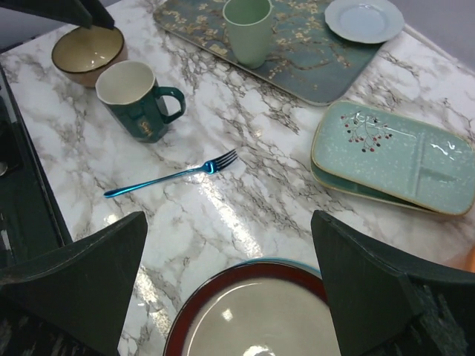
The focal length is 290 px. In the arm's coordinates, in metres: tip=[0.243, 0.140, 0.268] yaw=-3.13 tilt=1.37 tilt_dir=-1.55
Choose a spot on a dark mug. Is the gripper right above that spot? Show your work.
Dark mug: pixel (128, 88)
Where the gripper would land: (242, 281)
Error right in the image: about -0.161 m
Error up in the image: about 0.264 m
Image right, in the arm's axes = (cos(yaw), sin(yaw)) = (cos(-3.13), sin(-3.13)) = (-1.000, -0.012)
Image up, in the arm's axes = (-sin(yaw), cos(yaw)) = (0.012, -1.000)
Move = error right * image right + error up * image up = -0.161 * (-1.000, -0.012) + 0.264 * (0.012, -1.000) = (0.164, -0.262) m
New position = tip + move = (0.243, 0.140) + (0.164, -0.262) = (0.407, -0.122) m
Length of the move = sqrt(0.164^2 + (-0.262)^2) = 0.309 m
Lined up (within 0.02 m)? 0.309 >= 0.02, so no
